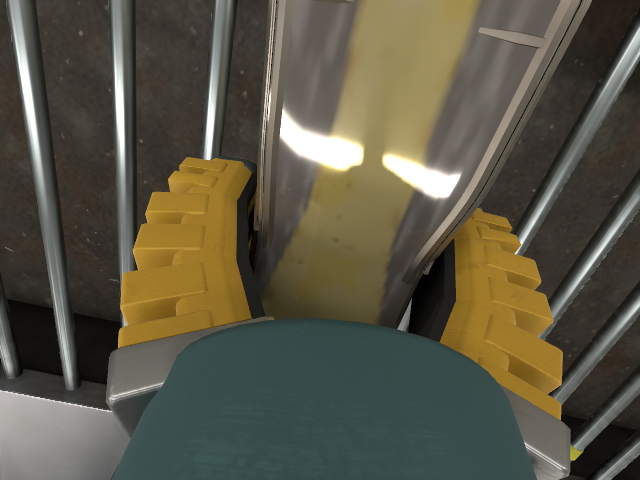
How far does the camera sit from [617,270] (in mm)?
364

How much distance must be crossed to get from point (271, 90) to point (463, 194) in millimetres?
50

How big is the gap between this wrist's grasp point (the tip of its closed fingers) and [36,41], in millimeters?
227

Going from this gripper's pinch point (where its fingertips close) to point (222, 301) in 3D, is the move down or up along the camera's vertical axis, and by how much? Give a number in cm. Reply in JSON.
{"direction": "down", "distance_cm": 1.7}

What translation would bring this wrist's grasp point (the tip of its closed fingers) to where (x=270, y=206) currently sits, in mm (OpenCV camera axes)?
(-20, -4, -34)

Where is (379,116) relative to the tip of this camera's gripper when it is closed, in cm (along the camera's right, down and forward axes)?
(0.6, -2.3, -4.7)

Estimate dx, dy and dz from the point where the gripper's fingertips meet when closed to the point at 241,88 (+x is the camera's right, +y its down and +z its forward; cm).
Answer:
(-7.9, -13.4, 17.8)

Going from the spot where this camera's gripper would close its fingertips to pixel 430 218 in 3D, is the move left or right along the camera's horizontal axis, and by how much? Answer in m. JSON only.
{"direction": "right", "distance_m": 0.020}

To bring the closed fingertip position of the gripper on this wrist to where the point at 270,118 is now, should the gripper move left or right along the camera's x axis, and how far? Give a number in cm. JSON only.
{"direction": "left", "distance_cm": 1.9}

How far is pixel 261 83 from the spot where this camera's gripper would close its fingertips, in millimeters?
231

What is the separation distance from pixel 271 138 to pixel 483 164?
0.048 metres

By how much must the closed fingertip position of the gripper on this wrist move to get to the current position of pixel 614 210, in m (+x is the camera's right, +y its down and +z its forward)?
(0.201, -0.017, 0.112)

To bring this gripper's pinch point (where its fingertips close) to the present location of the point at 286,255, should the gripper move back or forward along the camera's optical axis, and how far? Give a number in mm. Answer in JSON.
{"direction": "back", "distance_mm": 27}

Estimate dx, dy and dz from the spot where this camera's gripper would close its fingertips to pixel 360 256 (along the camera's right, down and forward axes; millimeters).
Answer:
(4, 9, -30)

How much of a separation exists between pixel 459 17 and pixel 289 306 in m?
0.081

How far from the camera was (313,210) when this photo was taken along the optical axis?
8.4cm

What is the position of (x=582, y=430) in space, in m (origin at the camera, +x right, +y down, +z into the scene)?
(0.270, 0.196, 0.334)

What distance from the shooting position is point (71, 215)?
359mm

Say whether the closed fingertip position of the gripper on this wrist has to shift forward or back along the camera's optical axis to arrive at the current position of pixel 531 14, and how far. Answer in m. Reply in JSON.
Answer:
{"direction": "back", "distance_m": 0.060}

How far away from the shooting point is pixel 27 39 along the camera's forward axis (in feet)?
0.633
